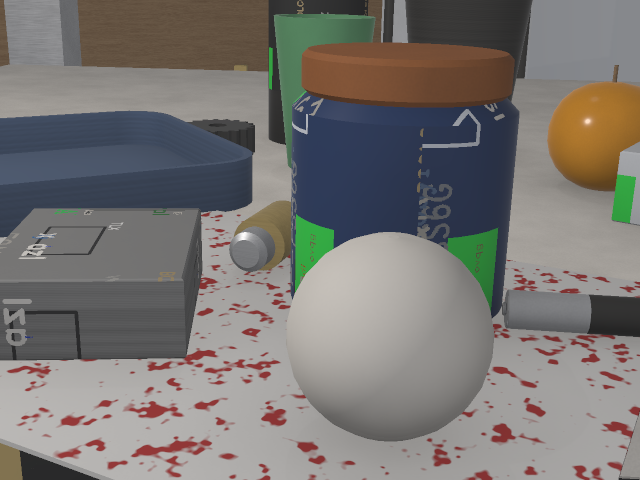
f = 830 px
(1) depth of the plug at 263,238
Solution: Approximately 13.6 inches.
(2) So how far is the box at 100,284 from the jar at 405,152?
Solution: Approximately 4.2 inches.
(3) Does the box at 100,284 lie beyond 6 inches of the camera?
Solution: Yes.
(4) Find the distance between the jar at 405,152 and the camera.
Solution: Approximately 10.4 inches.
